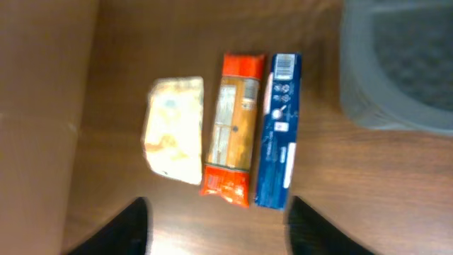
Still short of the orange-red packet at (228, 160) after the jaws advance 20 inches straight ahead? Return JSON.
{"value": false}
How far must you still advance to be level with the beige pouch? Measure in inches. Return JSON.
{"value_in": 15.6}
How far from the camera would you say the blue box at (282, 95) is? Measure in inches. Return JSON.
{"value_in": 15.7}
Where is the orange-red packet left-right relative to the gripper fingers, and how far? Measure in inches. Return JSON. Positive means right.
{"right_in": 0.1}
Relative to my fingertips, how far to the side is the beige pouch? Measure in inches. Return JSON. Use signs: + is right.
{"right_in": -4.7}
